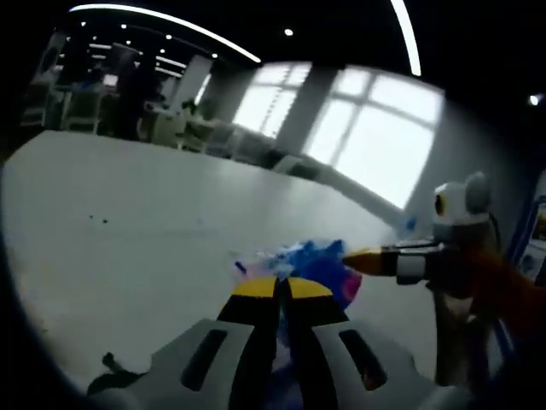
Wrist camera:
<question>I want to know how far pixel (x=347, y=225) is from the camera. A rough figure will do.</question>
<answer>Roughly 0.8 meters.</answer>
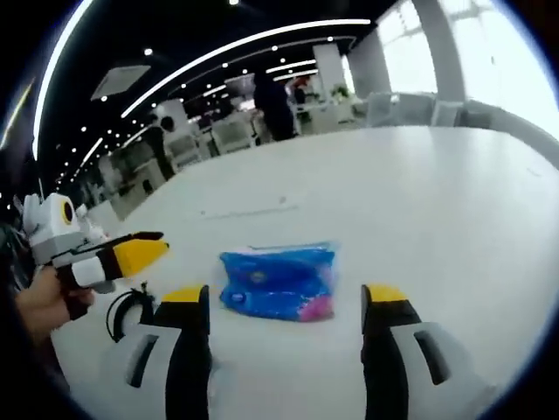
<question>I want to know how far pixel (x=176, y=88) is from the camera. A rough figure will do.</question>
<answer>Roughly 3.7 meters.</answer>
